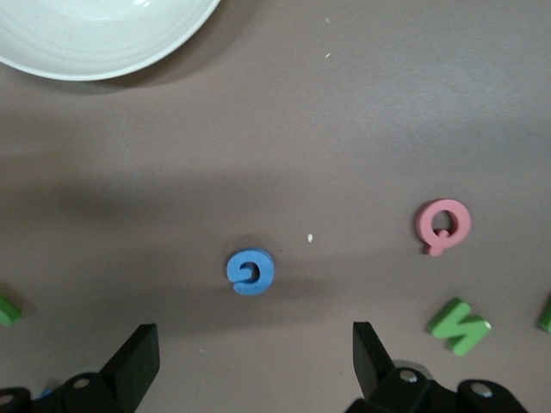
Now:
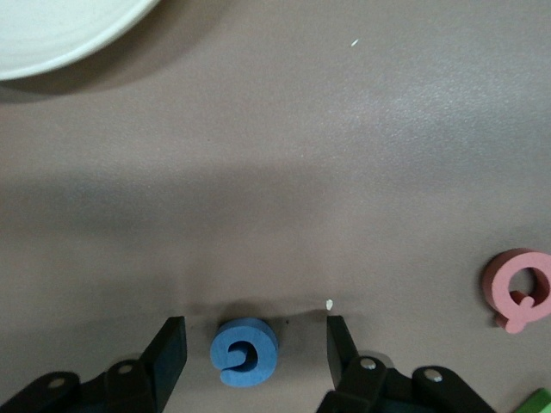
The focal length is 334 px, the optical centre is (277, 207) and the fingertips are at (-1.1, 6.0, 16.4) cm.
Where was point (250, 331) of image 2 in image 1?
[254, 254]
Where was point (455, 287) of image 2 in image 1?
[396, 226]
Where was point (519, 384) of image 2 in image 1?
[441, 294]
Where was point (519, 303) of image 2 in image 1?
[438, 234]
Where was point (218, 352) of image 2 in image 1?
[232, 270]
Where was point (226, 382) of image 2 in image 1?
[238, 291]
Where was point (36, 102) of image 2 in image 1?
[106, 94]
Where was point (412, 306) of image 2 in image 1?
[368, 240]
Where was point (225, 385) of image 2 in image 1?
[236, 294]
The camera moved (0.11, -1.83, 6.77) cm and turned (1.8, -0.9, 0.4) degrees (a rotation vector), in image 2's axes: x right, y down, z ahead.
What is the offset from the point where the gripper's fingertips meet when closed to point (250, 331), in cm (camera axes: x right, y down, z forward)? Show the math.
Match in image 1: (254, 254)
Lens distortion: small
Corrected for the turn = (254, 254) rotated by (-1.8, 0.9, -0.4) degrees = (260, 265)
Parallax in y = 265 − 331 = -66 px
Pixels from centre = 265 − 207 = 58 px
Depth = (focal length × move down − pixels from centre × move ahead) / parallax = (334 × (-1.83) − 58 × 6.77) / (-66) = (-611.22 − 392.66) / (-66) = -1003.88 / (-66) = 15.2 cm
Right of the camera = (x − centre x) × depth / focal length = (250 − 277) × 15.2 / 334 = -1.2 cm
Down from the camera = (y − centre y) × depth / focal length = (331 − 207) × 15.2 / 334 = 5.6 cm
Offset = (right, down, depth) − fingertips = (-1.2, 5.6, 15.2) − (-1.1, 6.0, 16.4) = (-0.1, -0.4, -1.2) cm
Would closing now pinch that exact spot? yes
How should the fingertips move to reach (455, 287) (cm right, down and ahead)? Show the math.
Match in image 1: (396, 226)
Lens distortion: small
Corrected for the turn = (396, 226) rotated by (-1.8, 0.9, -0.4) degrees = (402, 236)
Parallax in x = 402 − 455 = -53 px
Pixels from centre = 402 − 277 = 125 px
Depth = (focal length × move right − pixels from centre × move ahead) / parallax = (334 × 0.11 − 125 × 6.77) / (-53) = (36.74 − 846.25) / (-53) = -809.51 / (-53) = 15.3 cm
Right of the camera = (x − centre x) × depth / focal length = (455 − 277) × 15.3 / 334 = 8.2 cm
Down from the camera = (y − centre y) × depth / focal length = (287 − 207) × 15.3 / 334 = 3.7 cm
Offset = (right, down, depth) − fingertips = (8.2, 3.7, 15.3) − (-1.1, 6.0, 16.4) = (9.3, -2.3, -1.1) cm
Would closing now pinch that exact spot? no
